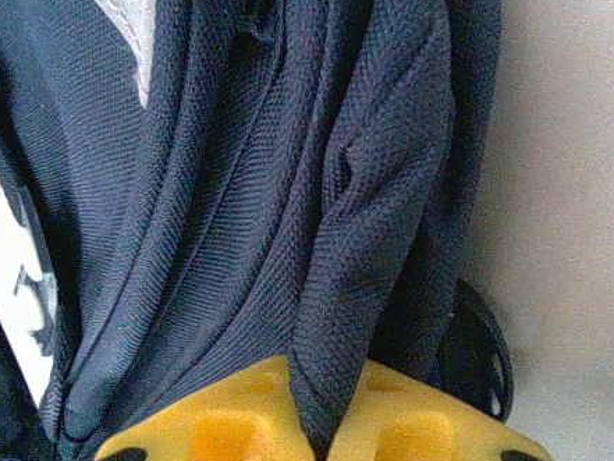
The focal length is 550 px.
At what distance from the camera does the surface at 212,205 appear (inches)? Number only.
3.9
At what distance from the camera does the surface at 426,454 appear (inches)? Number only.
2.9
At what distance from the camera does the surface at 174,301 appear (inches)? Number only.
4.4
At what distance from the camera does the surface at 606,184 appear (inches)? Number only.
3.5
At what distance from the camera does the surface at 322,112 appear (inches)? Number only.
3.0
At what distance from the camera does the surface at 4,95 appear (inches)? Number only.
5.5
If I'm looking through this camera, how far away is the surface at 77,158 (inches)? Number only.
4.6
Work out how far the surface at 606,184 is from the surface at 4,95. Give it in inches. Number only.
5.5
